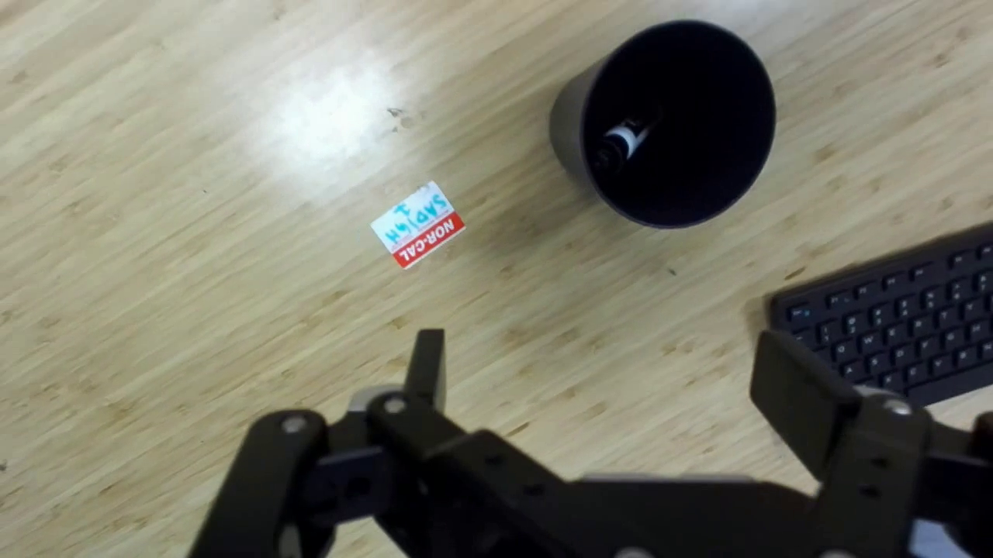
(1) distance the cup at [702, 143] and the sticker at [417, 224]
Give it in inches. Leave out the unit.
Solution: 7.0
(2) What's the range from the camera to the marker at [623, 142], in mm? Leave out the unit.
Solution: 278
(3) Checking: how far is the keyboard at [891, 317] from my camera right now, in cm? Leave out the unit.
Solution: 41.5
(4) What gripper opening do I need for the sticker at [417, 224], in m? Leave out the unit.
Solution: 0.052
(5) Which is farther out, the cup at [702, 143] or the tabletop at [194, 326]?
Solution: tabletop
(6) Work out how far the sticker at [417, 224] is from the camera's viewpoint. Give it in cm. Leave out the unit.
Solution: 36.8
